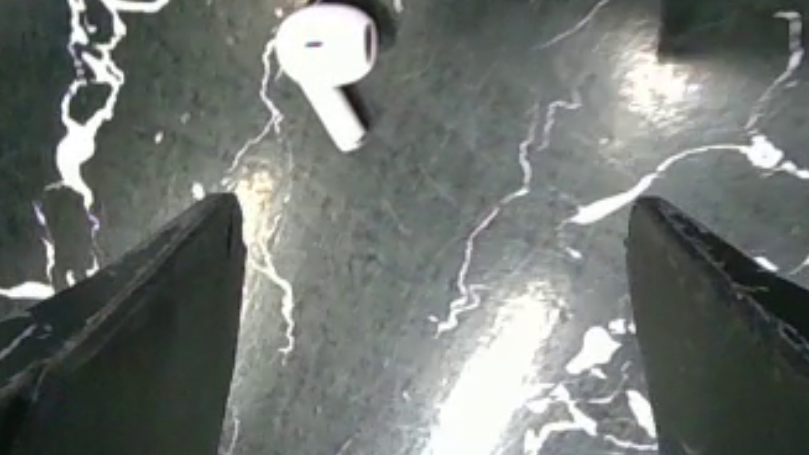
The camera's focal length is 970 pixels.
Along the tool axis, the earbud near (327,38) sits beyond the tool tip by 4 cm.
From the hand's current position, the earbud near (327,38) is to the left.
